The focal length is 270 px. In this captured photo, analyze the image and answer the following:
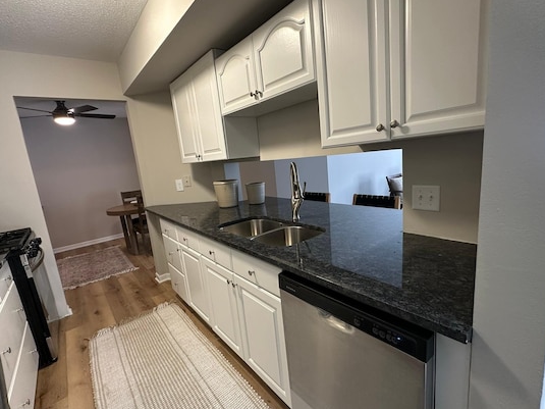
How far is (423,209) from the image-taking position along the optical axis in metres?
1.27

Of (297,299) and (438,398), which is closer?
(438,398)

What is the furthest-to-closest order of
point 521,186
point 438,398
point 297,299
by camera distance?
point 297,299
point 438,398
point 521,186

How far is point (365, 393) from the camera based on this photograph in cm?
90

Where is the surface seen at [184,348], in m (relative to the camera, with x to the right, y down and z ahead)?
(-0.66, 1.09, 2.04)

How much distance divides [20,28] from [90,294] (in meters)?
2.60

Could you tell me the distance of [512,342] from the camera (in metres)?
0.60

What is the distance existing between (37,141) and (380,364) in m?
6.09

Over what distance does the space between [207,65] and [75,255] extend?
4318mm

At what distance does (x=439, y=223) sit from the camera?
123 centimetres

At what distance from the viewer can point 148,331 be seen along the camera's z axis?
230 cm

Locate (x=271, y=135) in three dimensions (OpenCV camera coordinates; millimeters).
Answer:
(-5, -560, 2194)

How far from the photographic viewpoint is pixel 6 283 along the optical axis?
1.68 meters

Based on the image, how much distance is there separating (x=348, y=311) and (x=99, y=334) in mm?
2426

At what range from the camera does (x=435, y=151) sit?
3.87ft

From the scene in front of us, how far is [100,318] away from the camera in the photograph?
2.62m

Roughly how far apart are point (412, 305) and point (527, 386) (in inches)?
10.8

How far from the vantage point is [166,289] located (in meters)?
3.09

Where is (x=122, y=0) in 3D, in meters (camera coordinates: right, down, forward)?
(-1.00, -1.37, 1.85)

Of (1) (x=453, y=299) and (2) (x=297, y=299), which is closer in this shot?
(1) (x=453, y=299)

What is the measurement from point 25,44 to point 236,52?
195 centimetres

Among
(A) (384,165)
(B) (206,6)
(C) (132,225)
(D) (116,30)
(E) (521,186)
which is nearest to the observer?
(E) (521,186)

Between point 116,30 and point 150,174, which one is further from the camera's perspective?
point 150,174
